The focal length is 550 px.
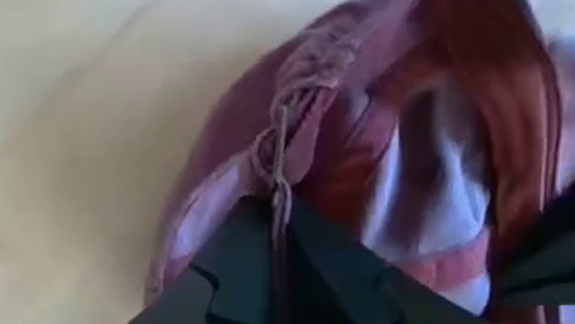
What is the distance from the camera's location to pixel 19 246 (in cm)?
17.8

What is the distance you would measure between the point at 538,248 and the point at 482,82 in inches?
1.90

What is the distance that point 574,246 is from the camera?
14.8 cm

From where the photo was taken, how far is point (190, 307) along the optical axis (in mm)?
64

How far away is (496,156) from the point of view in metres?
0.171

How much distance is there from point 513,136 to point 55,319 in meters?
0.158

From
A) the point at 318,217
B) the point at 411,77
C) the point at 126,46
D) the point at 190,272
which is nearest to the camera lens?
the point at 190,272

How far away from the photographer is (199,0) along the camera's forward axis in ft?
0.640

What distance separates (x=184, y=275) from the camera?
71 mm

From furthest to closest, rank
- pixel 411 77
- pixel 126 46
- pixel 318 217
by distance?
pixel 126 46
pixel 411 77
pixel 318 217

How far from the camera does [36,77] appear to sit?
17.6cm

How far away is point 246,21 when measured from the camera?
0.202m

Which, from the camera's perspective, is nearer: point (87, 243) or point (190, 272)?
point (190, 272)

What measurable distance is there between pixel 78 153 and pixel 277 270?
11.8 centimetres

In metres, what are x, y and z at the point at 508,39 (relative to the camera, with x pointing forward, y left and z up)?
(0.164, -0.062, 0.035)

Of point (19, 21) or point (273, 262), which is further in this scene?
point (19, 21)

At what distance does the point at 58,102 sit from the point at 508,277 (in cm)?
14.7

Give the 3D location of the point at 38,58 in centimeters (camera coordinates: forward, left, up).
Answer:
(17.5, 8.4, 3.5)

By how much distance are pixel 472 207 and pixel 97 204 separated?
0.395 ft

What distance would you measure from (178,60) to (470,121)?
9.9cm

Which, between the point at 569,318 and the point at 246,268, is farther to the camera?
the point at 569,318

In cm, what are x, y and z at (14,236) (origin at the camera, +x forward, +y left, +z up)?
(17.7, 9.1, -2.5)

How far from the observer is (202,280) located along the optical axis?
7.1 cm
